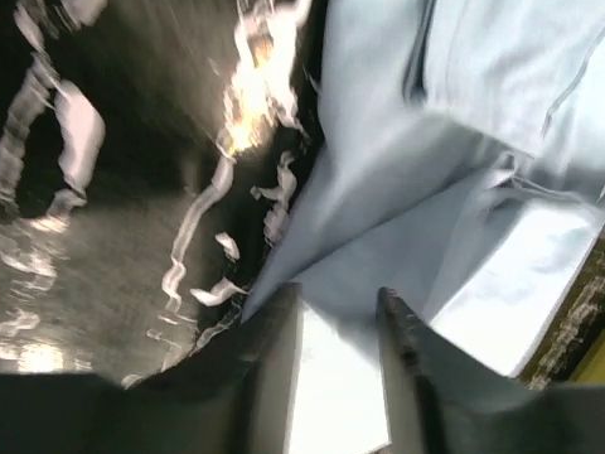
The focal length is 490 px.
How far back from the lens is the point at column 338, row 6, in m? Around 0.146 metres.
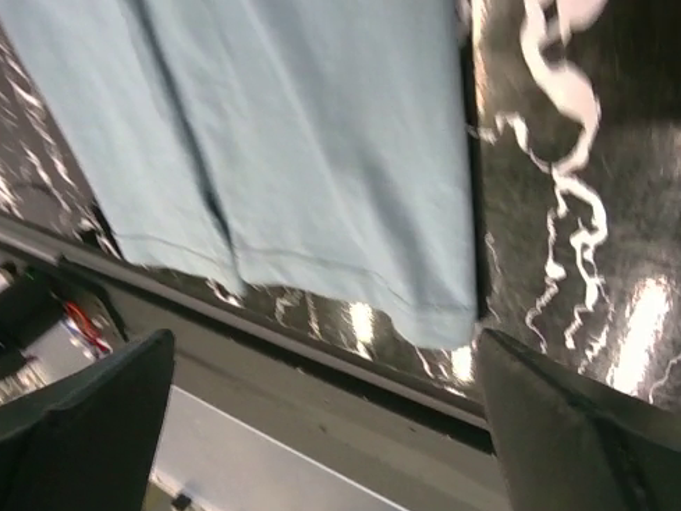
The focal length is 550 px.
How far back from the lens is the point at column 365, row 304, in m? Around 0.286 metres.
